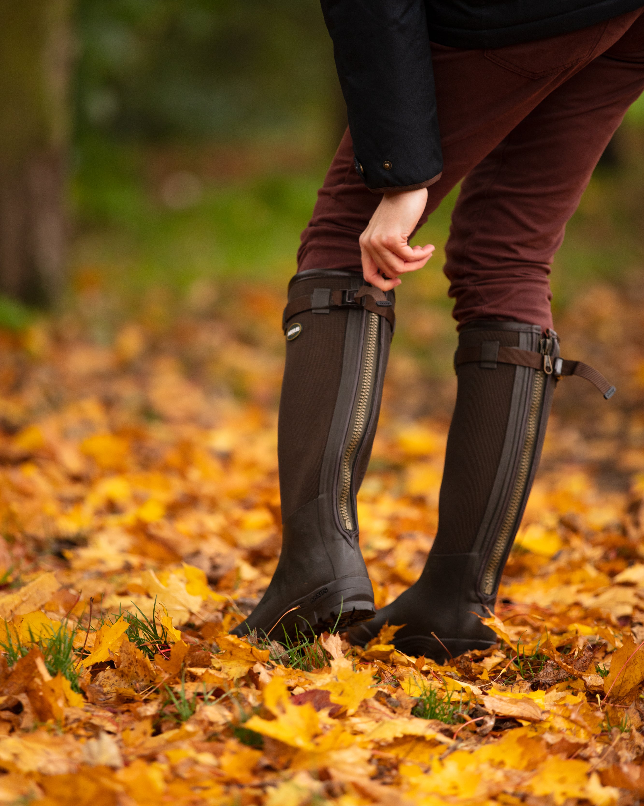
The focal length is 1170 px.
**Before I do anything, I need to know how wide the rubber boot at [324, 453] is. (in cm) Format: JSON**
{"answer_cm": 9.7}

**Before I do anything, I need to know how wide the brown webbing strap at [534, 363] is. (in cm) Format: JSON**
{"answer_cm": 1.9}

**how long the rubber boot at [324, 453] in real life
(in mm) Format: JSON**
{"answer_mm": 397}

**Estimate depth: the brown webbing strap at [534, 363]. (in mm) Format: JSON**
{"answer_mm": 1355}

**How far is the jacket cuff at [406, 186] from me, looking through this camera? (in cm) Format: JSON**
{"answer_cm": 120.2}

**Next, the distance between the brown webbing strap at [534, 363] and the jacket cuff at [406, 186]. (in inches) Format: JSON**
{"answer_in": 11.2}

